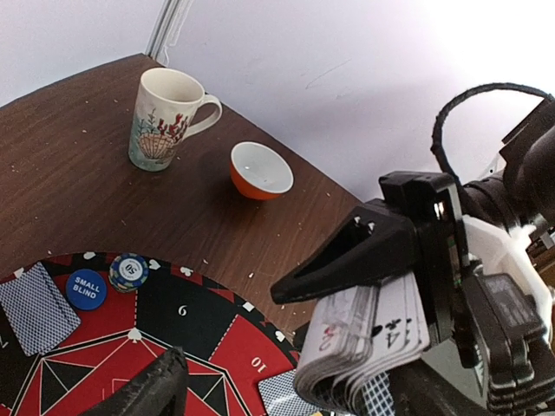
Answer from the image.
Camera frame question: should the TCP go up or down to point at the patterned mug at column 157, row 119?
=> up
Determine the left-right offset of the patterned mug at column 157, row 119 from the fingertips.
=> left by 17.3 cm
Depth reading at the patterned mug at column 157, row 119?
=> about 34.1 cm
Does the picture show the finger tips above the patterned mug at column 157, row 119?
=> no
